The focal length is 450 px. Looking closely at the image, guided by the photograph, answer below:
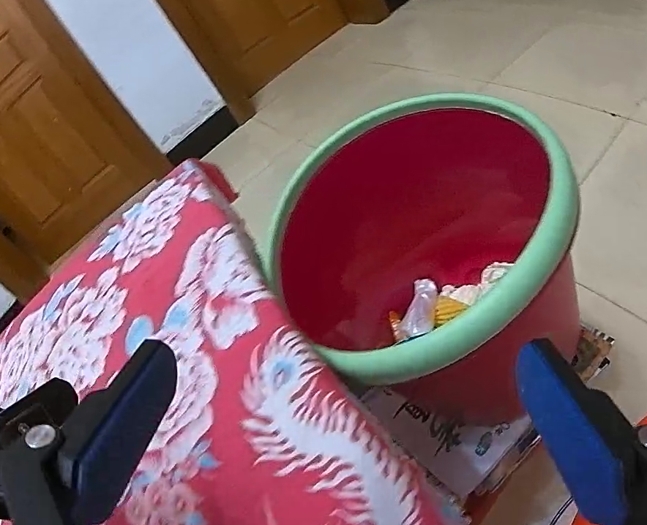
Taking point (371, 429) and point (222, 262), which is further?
point (222, 262)

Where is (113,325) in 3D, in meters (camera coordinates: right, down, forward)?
(-0.186, 0.059, 0.366)

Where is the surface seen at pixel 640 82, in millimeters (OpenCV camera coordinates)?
(880, -481, 943)

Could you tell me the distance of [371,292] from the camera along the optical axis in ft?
1.548

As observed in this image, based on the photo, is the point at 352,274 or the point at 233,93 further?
the point at 233,93

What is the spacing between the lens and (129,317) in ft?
1.181

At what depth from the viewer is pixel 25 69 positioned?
1526 mm

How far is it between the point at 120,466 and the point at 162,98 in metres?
1.903

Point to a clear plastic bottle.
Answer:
(420, 308)

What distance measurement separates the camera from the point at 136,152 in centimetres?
177.5

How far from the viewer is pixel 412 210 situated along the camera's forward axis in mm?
441

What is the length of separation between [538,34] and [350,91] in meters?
0.761

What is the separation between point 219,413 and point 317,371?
0.217 ft

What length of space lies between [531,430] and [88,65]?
1.847 metres

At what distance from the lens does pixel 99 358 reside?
0.345 meters

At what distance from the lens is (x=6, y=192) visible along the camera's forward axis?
5.872 ft

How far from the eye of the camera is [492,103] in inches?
12.28

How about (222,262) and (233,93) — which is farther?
(233,93)
